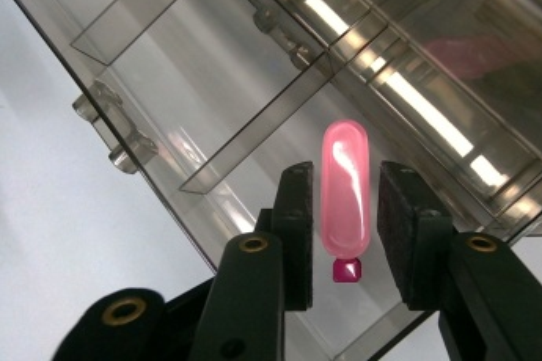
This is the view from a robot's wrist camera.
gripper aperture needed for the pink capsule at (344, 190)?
~0.013 meters
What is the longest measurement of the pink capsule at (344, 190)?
~0.042 meters
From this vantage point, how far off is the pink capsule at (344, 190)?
~0.089 meters
